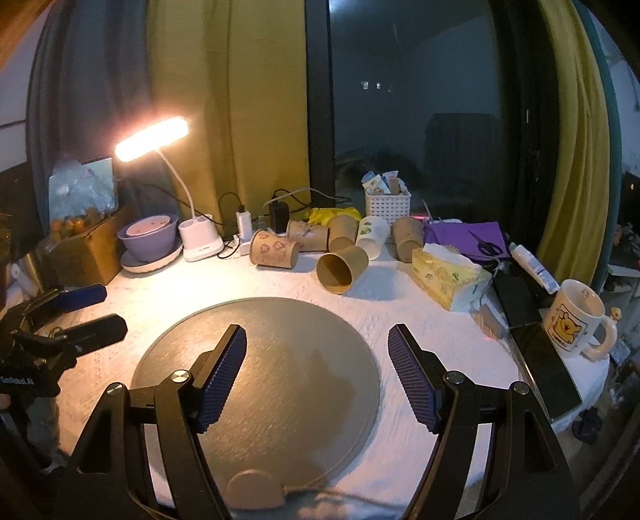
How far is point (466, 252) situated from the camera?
43.4 centimetres

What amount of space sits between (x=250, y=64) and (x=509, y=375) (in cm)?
70.4

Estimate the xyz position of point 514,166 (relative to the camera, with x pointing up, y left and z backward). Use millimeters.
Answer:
(394, -819, -716)

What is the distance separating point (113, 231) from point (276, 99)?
0.496 metres

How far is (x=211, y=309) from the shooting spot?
0.370m

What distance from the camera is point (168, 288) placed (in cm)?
42.6

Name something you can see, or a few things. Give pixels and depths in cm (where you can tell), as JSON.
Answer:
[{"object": "purple bowl", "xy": [149, 240], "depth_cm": 45.3}, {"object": "yellow tissue box", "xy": [448, 276], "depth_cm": 33.2}, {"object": "lit desk lamp", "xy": [152, 138], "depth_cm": 33.2}, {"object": "bear-printed mug", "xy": [576, 320]}, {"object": "white leaf-patterned cup", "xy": [372, 237], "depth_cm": 47.3}, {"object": "white lattice basket", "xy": [388, 205], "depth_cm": 51.7}]

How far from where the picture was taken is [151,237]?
45.3 centimetres

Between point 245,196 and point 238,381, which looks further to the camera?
point 245,196

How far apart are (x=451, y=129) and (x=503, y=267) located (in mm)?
565

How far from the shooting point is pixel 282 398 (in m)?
0.233

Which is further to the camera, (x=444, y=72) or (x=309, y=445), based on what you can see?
(x=444, y=72)

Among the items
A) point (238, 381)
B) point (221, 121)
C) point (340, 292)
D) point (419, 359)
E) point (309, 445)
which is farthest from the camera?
point (221, 121)

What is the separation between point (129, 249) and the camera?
1.496ft

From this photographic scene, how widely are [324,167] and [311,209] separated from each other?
0.117m

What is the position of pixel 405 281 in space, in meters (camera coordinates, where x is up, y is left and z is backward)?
(-0.036, -0.158, -0.417)

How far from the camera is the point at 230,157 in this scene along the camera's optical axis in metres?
0.520

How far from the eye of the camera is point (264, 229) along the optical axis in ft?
1.938
